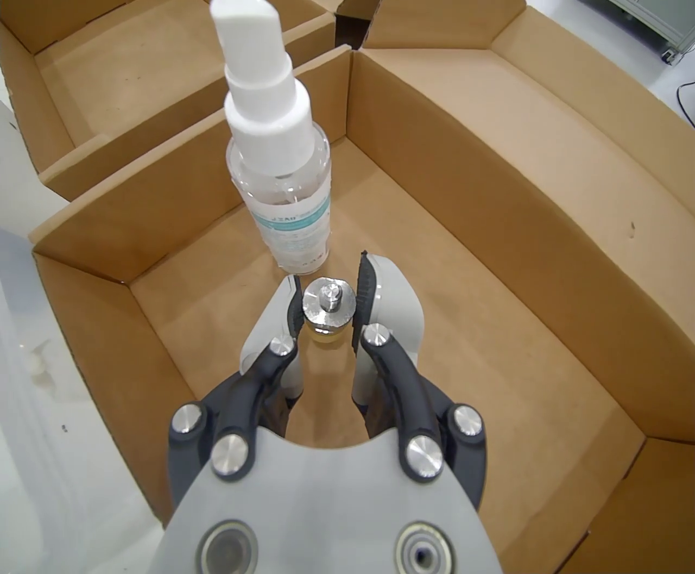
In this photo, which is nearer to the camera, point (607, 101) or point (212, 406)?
point (212, 406)

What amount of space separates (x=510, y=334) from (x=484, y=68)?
0.22 meters

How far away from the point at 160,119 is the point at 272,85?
0.415 feet

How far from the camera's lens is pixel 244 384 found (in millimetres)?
74

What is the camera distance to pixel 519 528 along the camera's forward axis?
135 millimetres

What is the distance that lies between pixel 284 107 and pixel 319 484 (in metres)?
0.09

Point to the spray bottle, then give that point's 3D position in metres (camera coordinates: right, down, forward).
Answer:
(279,178), at (-0.020, -0.034, 0.090)

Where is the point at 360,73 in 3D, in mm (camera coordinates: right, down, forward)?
(15, -133, 164)

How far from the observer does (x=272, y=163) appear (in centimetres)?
8.5

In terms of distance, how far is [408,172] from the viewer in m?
0.19

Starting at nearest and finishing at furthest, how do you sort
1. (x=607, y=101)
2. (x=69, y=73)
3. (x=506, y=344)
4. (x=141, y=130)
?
(x=141, y=130)
(x=506, y=344)
(x=607, y=101)
(x=69, y=73)

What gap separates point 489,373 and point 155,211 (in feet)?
0.75

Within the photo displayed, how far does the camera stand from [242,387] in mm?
73

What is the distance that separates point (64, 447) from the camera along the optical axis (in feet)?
0.49

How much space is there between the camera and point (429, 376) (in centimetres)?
16.0

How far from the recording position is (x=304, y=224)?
0.12 meters

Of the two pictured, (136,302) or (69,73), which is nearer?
(136,302)

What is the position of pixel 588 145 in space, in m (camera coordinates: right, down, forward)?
(0.198, -0.103, 0.186)
